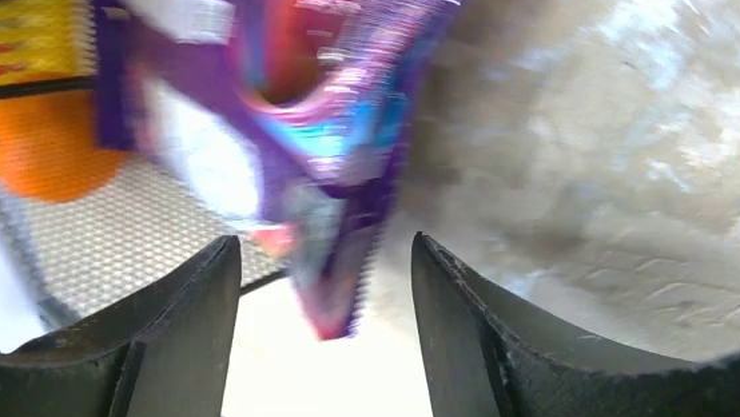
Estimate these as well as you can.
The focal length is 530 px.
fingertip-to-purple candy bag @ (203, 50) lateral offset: left: 3.6 centimeters
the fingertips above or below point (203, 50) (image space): below
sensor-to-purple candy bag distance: 15.8 centimeters
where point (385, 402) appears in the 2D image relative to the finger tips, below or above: below
